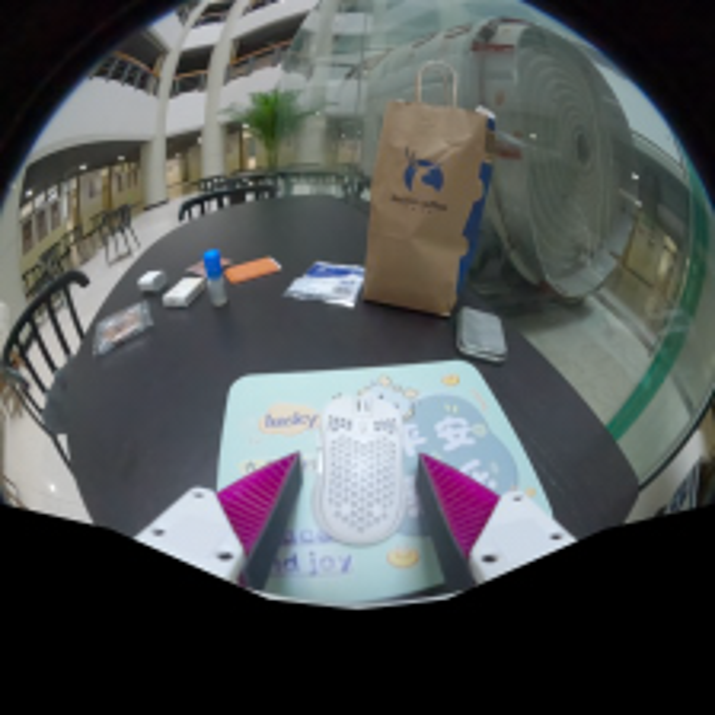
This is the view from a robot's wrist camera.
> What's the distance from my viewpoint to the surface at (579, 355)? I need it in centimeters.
approximately 157.1 centimeters
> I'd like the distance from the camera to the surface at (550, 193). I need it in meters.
approximately 1.174 meters
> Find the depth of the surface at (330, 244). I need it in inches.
approximately 23.2 inches
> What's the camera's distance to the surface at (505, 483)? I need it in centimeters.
approximately 19.4 centimeters
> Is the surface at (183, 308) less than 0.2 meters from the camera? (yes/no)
no
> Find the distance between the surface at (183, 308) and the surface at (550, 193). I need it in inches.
approximately 75.5 inches
